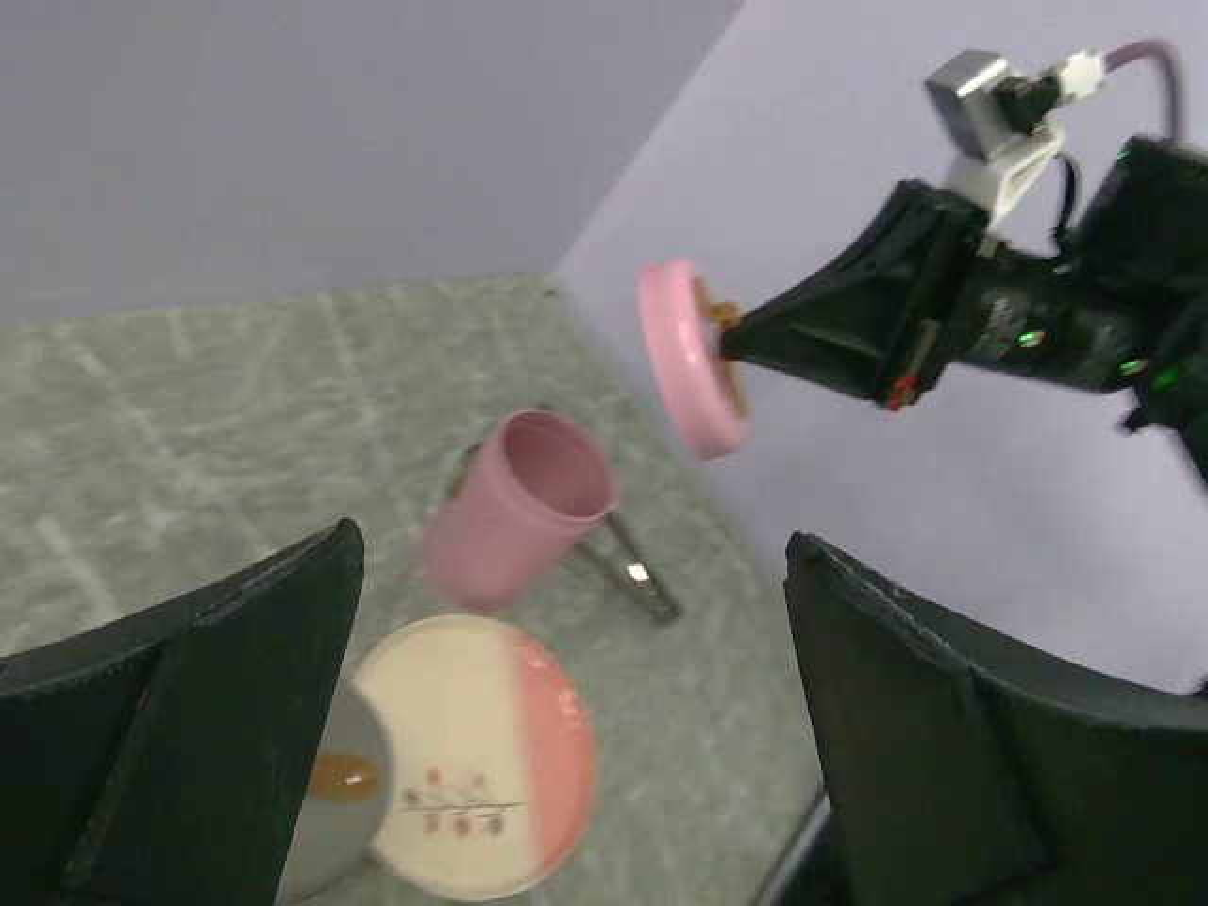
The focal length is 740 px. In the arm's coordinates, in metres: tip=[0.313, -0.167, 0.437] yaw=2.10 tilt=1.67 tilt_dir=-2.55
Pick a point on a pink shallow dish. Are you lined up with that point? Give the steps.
Pink shallow dish: pixel (682, 340)
Going straight down, the gripper lands: below the image
Error right in the image ≈ 0.076 m
Error up in the image ≈ 0.186 m
Image right, in the arm's axes = (cos(yaw), sin(yaw)) = (cos(2.10), sin(2.10)) = (-0.505, 0.863)
Image up, in the arm's axes = (-sin(yaw), cos(yaw)) = (-0.863, -0.505)
Move = error right * image right + error up * image up = 0.076 * (-0.505, 0.863) + 0.186 * (-0.863, -0.505) = (-0.199, -0.028) m
New position = tip + move = (0.313, -0.167) + (-0.199, -0.028) = (0.114, -0.195) m
Length of the move = sqrt((-0.199)^2 + (-0.028)^2) = 0.201 m
Lined up (within 0.02 m)? 0.201 >= 0.02, so no
